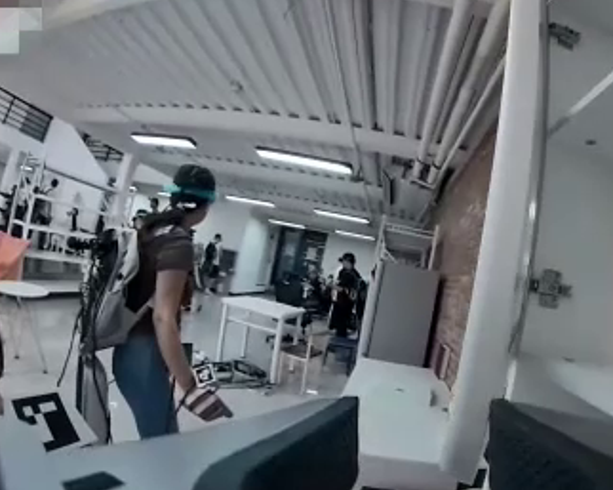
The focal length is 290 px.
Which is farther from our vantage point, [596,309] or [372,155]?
[372,155]

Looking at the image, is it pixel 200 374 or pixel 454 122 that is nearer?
pixel 454 122

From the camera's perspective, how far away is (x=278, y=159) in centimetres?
363.3

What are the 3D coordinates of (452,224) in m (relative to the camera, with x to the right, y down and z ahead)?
(1.299, -0.210, 2.393)

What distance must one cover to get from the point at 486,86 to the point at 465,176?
3.484 ft

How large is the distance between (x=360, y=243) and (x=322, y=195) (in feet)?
2.793

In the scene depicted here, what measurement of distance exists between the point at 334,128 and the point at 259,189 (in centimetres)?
167.0

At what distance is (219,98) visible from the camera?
128.44 inches

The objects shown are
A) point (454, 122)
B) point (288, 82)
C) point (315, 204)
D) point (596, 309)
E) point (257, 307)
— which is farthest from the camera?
point (315, 204)

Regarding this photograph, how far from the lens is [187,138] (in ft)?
12.586

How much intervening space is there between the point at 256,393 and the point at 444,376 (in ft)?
6.361

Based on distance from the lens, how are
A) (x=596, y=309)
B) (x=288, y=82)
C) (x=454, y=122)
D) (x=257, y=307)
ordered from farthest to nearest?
(x=257, y=307) → (x=288, y=82) → (x=454, y=122) → (x=596, y=309)

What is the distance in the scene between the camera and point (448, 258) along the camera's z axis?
226.5 cm

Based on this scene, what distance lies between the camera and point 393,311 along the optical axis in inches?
90.51

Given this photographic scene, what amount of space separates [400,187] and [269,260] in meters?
2.098

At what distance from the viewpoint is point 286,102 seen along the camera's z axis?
9.948ft

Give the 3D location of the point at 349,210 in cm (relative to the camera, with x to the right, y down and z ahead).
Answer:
(57.4, -48.0, 402.7)

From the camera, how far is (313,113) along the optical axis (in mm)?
3116

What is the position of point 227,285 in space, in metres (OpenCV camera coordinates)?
(-1.148, 0.560, 4.367)

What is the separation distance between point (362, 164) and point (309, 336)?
2223mm

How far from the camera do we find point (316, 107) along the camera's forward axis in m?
2.963

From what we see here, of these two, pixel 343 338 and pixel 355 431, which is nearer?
pixel 355 431

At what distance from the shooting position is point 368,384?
1537 millimetres
